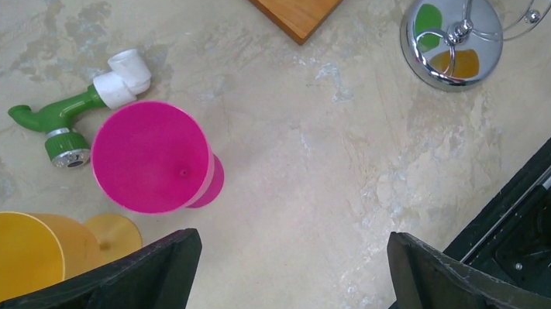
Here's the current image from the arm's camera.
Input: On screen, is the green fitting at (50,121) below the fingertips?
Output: no
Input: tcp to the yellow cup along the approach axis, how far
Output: 7.0 centimetres
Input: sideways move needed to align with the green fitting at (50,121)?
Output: left by 27.3 centimetres
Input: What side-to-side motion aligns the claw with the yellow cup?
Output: left by 23.2 centimetres
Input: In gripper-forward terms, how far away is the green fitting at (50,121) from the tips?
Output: 20.7 centimetres
